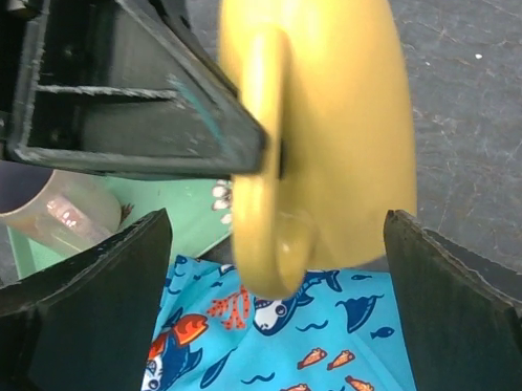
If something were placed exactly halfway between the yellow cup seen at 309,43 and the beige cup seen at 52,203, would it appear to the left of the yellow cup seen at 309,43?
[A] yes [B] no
[A]

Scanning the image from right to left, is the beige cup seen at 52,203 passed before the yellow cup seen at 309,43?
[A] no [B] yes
[A]

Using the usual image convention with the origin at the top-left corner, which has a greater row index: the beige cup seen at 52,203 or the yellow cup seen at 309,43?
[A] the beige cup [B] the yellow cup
[A]

